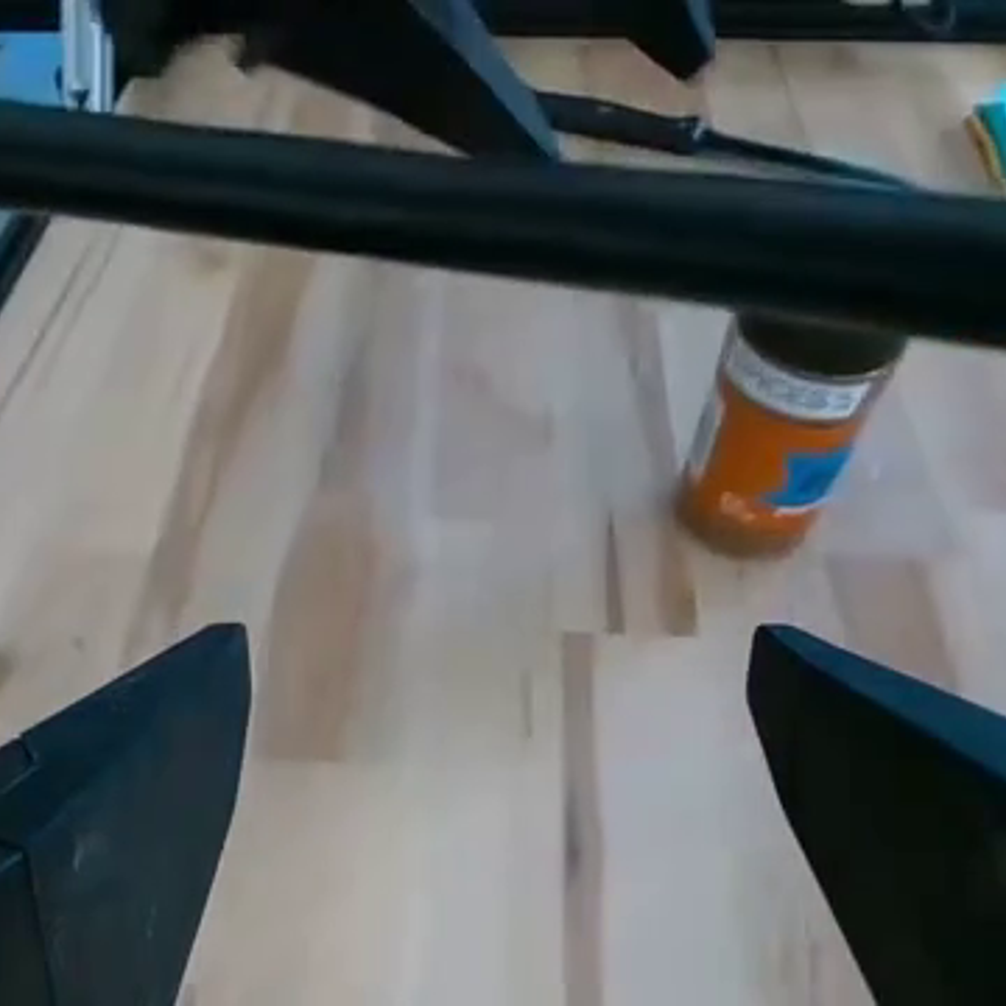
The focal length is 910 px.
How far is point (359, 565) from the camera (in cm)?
30.0
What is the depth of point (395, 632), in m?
0.28
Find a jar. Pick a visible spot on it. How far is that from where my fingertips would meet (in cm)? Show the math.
Where the fingertips would meet: at (504, 660), depth ~ 10.9 cm
Jar: at (781, 420), depth ~ 24.7 cm
Ahead = object depth - fingertip depth = 24.7 - 10.9 = 13.8 cm
Right of the fingertips ~ 8.9 cm
Down from the fingertips ~ -4.2 cm
Straight-line distance = sqrt(ahead**2 + right**2 + down**2) = sqrt(13.8**2 + 8.9**2 + (-4.2)**2) = 16.9 cm
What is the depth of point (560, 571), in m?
0.30
